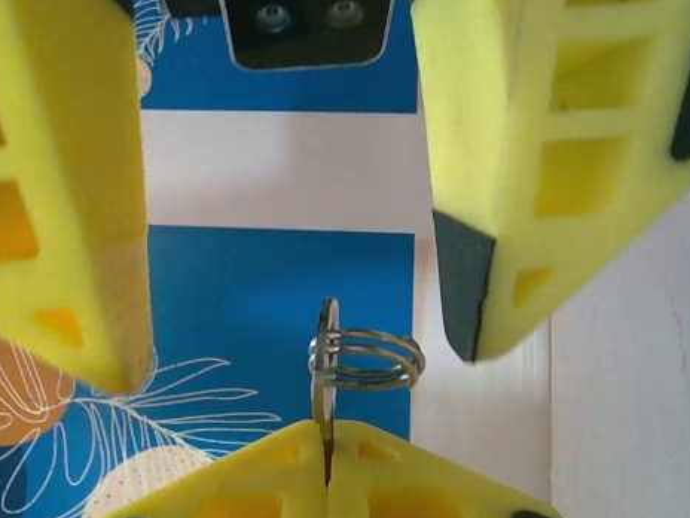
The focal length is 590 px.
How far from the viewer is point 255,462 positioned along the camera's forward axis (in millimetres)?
78

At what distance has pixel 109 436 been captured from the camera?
573 millimetres

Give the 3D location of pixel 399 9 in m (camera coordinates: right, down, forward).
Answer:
(0.058, -0.267, 0.617)

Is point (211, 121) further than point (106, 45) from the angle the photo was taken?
Yes

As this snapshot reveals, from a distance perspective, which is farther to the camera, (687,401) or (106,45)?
(687,401)

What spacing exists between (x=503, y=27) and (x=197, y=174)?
575mm

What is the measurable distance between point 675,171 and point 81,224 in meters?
0.067

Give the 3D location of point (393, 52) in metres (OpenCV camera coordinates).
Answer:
(0.051, -0.218, 0.612)

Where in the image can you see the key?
(329, 371)

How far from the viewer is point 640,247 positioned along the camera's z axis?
1.240 feet

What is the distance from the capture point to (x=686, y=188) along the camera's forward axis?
2.73 inches

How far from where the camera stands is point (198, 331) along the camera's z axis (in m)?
0.587

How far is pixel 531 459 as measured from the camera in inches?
21.86

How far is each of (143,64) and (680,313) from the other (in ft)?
1.838

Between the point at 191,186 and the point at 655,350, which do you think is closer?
the point at 655,350

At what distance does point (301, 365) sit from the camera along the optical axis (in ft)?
1.896

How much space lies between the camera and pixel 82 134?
0.214 ft
